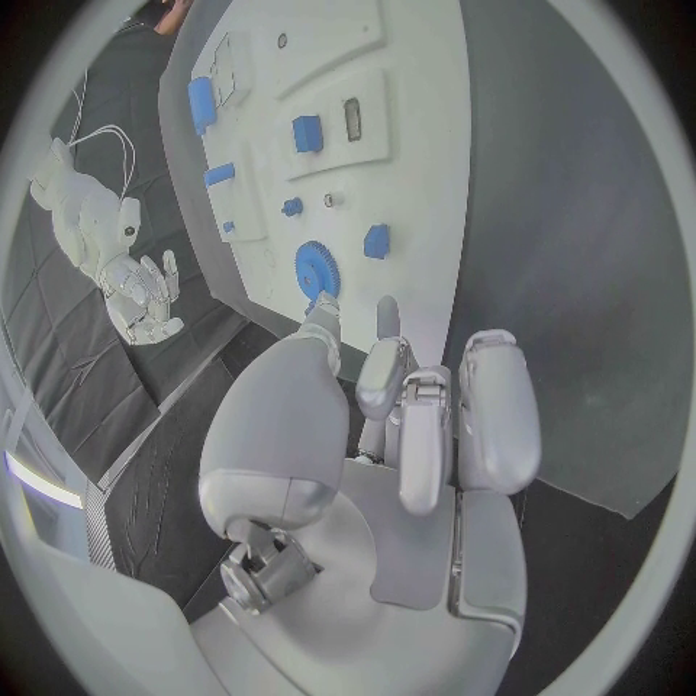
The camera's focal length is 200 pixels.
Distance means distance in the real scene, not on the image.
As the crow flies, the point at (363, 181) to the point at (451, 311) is 0.107 m.
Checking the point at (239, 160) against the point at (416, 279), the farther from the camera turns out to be the point at (239, 160).
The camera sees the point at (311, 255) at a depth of 0.193 m.
